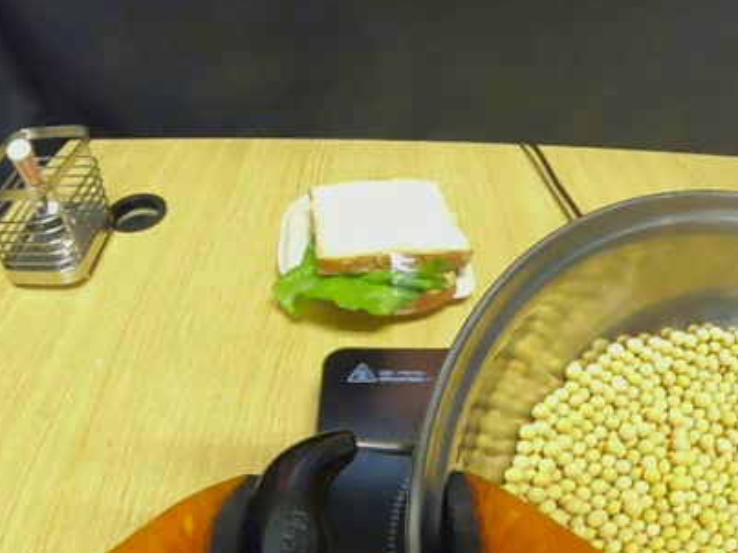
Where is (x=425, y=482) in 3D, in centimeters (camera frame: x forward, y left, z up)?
(12.8, -1.3, -5.4)

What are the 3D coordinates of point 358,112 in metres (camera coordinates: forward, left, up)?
(0.619, 0.011, 0.203)

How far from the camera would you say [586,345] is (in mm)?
233

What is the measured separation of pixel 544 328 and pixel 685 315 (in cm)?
9.0

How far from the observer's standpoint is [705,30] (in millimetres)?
508

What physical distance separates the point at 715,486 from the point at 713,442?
0.075 feet

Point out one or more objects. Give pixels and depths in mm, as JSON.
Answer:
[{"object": "black induction cooktop", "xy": [385, 387], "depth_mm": 294}, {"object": "counter", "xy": [46, 414], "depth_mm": 309}]

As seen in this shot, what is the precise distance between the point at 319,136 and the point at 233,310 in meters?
0.325

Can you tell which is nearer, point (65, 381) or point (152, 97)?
point (65, 381)

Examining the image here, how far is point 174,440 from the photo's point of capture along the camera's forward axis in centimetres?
30.7

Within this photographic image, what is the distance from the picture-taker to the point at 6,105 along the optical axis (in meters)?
0.609

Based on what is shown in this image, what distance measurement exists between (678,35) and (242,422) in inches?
23.36

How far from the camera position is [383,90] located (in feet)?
1.957

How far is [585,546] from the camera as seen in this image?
10.3cm

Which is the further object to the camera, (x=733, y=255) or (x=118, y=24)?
(x=118, y=24)

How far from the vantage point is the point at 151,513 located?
0.268 metres

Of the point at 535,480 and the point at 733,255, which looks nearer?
the point at 535,480

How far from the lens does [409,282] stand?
37.7 centimetres
